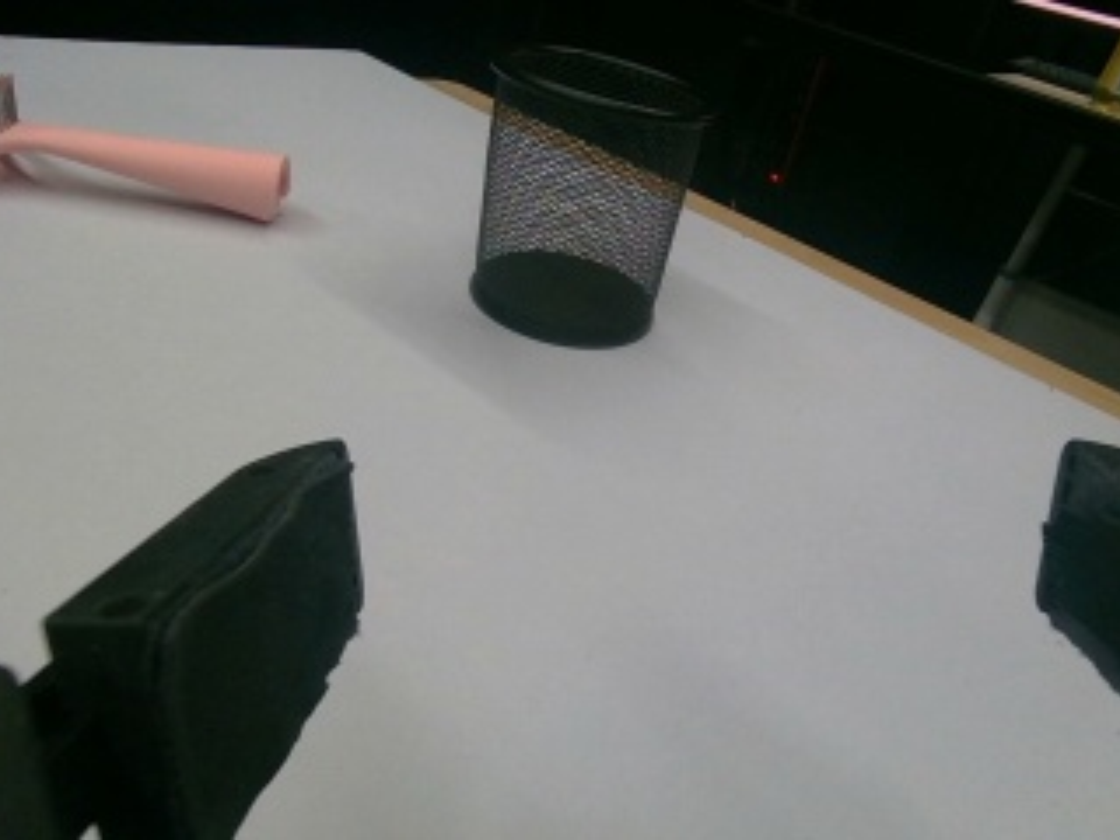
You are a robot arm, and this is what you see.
[request] In Hebrew reading order, which of the handle or the cup would be read last?
(A) the handle (B) the cup
[reply] A
[request] Would cropping away the left half of this picture keep the handle in view?
(A) no (B) yes
[reply] A
